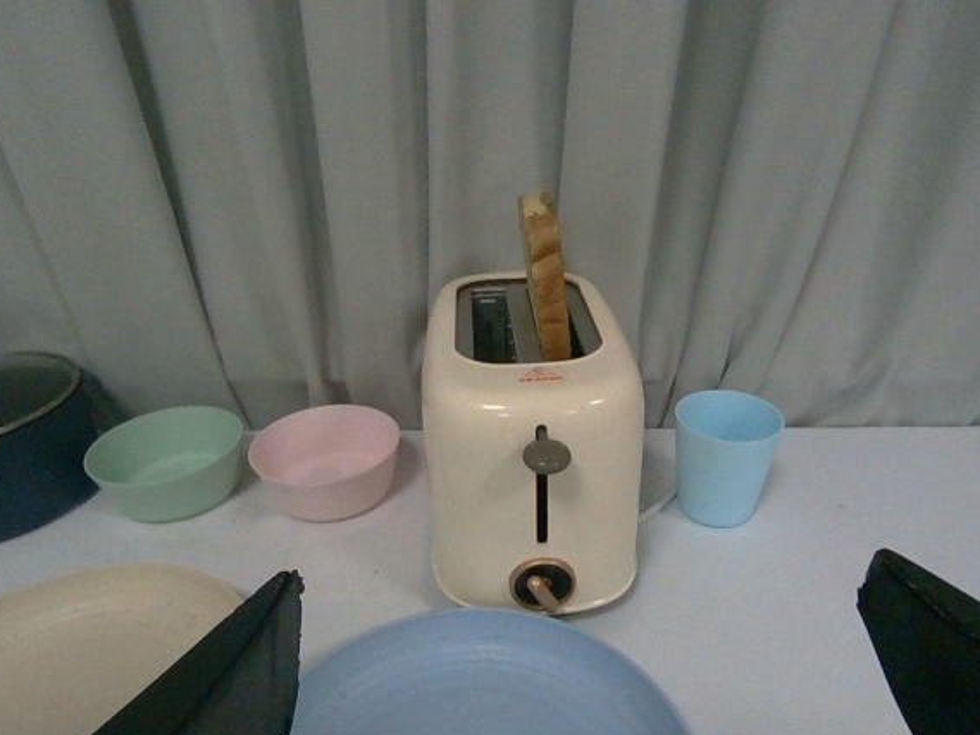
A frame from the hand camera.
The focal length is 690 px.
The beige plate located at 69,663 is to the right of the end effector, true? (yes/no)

no

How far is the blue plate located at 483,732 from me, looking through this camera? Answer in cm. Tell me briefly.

The depth is 35.8cm.

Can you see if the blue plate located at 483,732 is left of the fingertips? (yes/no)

yes

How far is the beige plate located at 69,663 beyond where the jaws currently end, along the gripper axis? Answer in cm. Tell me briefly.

The beige plate located at 69,663 is 19.9cm ahead.

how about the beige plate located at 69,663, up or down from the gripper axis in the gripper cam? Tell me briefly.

Down, as the camera sees it.

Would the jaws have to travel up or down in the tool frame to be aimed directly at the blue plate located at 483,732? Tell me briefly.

Shift down.

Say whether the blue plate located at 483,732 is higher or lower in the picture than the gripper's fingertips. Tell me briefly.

In the picture, the blue plate located at 483,732 appears lower than the gripper's fingertips.

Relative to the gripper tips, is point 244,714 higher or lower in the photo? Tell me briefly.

In the photo, point 244,714 appears lower than the gripper tips.

